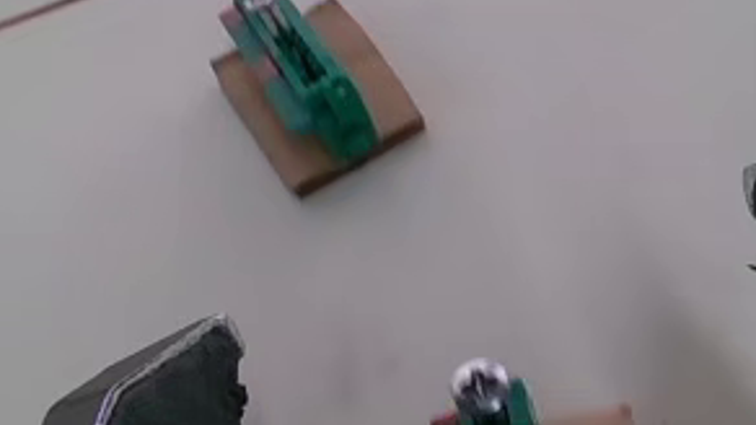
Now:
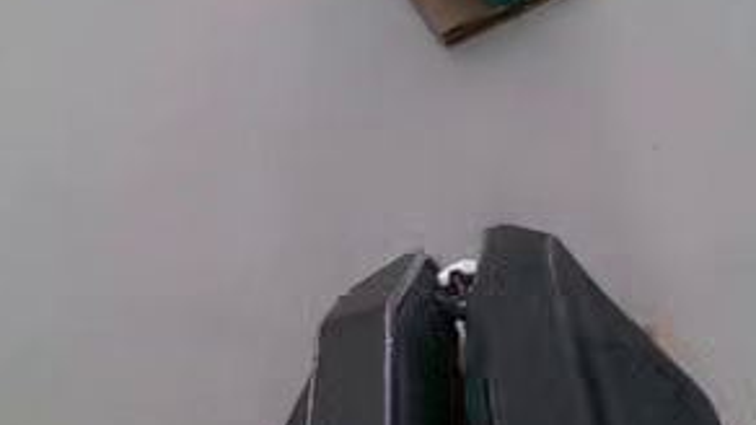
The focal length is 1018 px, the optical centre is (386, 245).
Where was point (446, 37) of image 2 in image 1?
[297, 189]
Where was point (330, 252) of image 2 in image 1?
hidden
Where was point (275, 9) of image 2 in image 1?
[138, 162]
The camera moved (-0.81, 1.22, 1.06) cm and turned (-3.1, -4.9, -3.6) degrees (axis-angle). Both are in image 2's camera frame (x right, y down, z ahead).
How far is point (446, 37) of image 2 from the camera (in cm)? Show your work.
Same point in image 1: (297, 189)
Lens distortion: small
Corrected for the turn = (297, 189) rotated by (3.1, 4.9, 3.6) degrees = (389, 131)
Disparity in y = 131 − 37 = 94 px
Pixels from centre = 131 − 245 = -114 px
Depth = (focal length × move down − pixels from centre × move ahead) / disparity = (1018 × 1.22 − (-114) × 1.06) / 94 = (1241.96 − (-120.84)) / 94 = 1362.8 / 94 = 14.5 cm
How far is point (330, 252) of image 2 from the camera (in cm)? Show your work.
Same point in image 1: hidden, so can't triangulate
Depth by eye ≈ 12.8 cm
